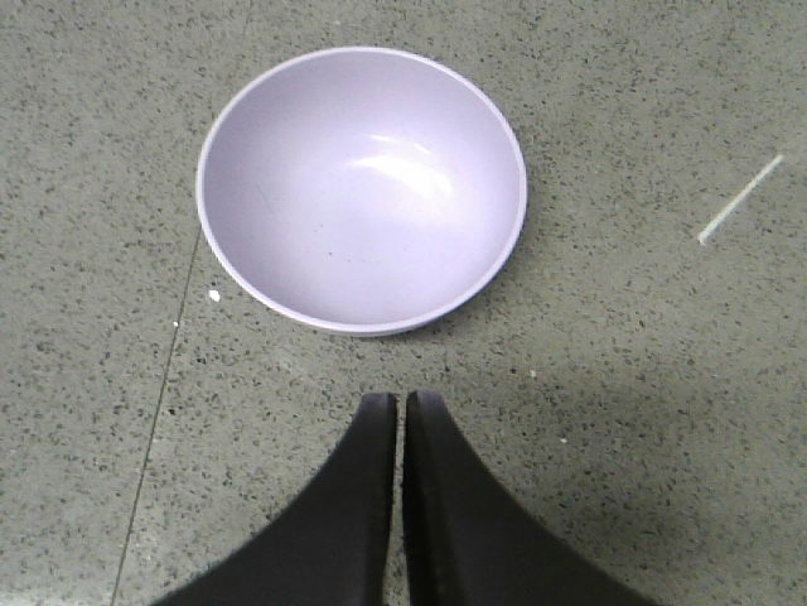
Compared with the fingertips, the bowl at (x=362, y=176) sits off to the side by 0.018 metres left.
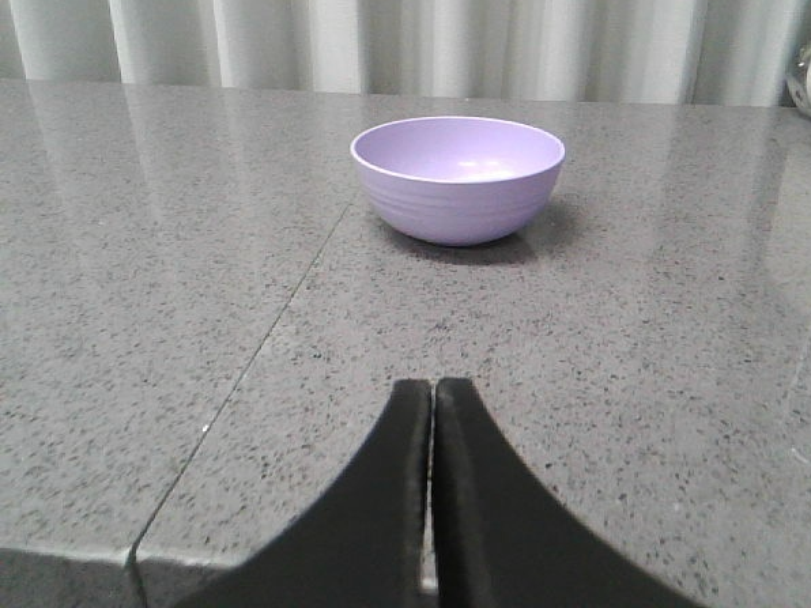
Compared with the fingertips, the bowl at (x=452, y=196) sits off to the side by 0.011 metres right.
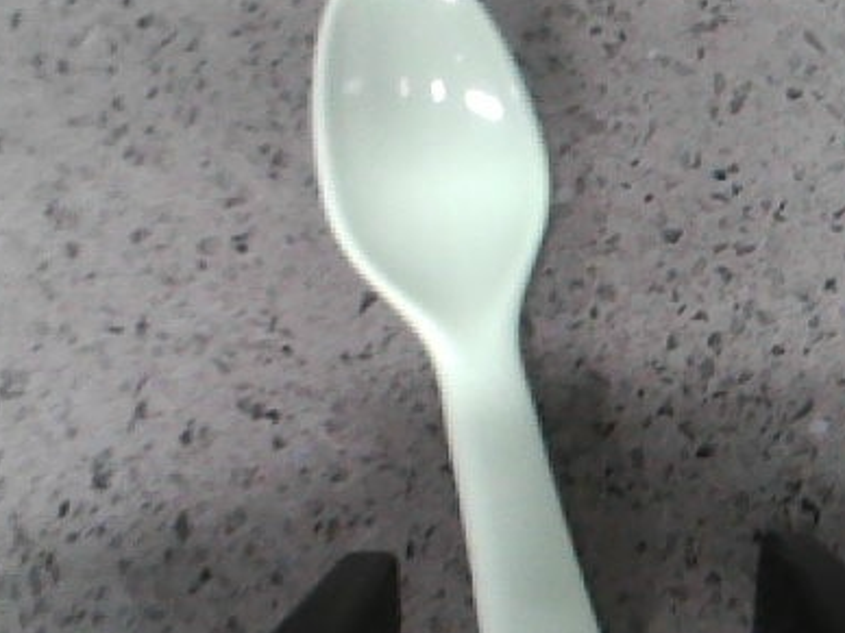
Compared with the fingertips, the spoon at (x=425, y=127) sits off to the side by 0.020 metres left.
